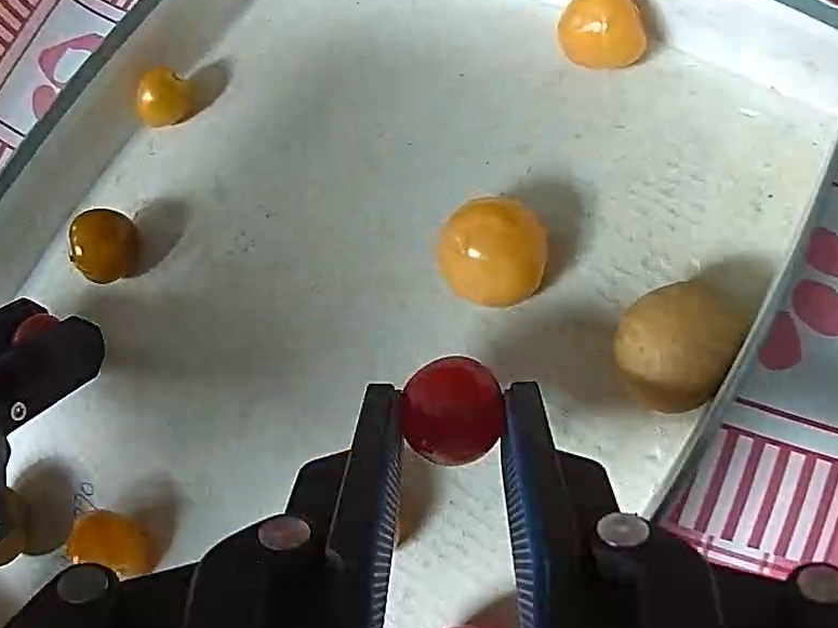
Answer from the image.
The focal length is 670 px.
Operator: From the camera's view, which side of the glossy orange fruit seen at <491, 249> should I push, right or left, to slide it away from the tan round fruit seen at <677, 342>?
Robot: right
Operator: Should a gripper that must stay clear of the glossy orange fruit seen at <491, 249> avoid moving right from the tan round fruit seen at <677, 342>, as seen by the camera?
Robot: no
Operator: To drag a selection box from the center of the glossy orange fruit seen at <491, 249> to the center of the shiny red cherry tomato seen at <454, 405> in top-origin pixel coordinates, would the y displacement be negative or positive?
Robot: positive
